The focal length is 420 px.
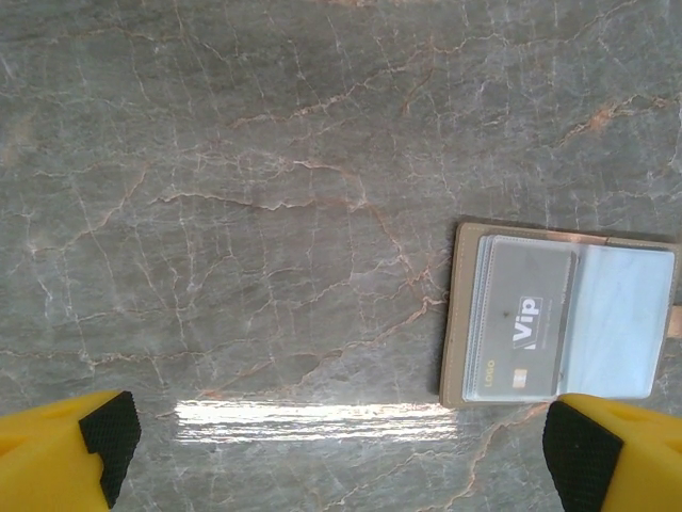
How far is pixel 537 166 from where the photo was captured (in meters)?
0.241

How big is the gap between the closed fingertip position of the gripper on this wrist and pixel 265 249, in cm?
12.7

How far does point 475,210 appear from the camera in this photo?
235mm

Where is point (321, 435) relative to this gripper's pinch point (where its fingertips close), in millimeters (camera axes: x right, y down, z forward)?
(-9, 62, 134)

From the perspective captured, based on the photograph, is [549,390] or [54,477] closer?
[54,477]

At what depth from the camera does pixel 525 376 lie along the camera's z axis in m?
0.241

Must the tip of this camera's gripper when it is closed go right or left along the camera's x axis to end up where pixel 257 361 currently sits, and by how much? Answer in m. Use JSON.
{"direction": "left", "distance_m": 0.041}

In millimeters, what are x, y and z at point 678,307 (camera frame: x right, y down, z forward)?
(229, 34, 278)

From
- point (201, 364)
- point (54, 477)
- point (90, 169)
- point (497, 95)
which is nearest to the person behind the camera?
point (54, 477)

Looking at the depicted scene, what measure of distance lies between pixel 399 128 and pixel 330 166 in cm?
4.2

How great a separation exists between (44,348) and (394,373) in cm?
17.4

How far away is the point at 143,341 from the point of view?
0.656 feet

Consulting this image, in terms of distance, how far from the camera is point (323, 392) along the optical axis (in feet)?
0.737

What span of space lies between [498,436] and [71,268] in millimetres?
252

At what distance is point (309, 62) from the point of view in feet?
0.670

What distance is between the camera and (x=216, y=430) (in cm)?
21.3

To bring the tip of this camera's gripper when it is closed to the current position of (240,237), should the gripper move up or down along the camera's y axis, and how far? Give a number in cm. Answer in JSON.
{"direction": "up", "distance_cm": 4.4}

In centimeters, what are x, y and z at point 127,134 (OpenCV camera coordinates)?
(-9.4, -5.5, 18.9)

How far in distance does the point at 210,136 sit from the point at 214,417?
0.139 metres

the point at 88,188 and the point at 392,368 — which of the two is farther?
the point at 392,368

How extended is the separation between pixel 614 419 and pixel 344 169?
16.4 centimetres

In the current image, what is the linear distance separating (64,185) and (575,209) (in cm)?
27.3

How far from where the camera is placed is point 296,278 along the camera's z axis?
0.215 metres

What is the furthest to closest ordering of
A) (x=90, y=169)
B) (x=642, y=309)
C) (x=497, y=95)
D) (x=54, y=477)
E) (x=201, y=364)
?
(x=642, y=309)
(x=497, y=95)
(x=201, y=364)
(x=90, y=169)
(x=54, y=477)

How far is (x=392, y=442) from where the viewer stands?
0.238 metres

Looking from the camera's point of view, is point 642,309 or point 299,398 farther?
point 642,309

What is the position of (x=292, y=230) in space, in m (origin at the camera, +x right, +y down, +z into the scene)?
(-0.022, -0.013, 0.211)
